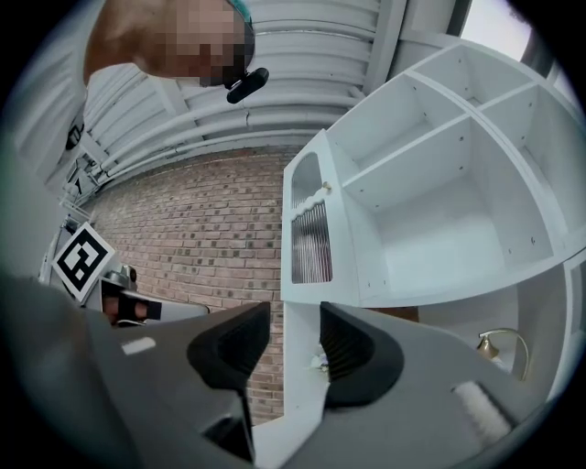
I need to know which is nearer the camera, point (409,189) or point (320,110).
point (409,189)
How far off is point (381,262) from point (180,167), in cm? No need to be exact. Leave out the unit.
186
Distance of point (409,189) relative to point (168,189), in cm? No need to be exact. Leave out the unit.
174
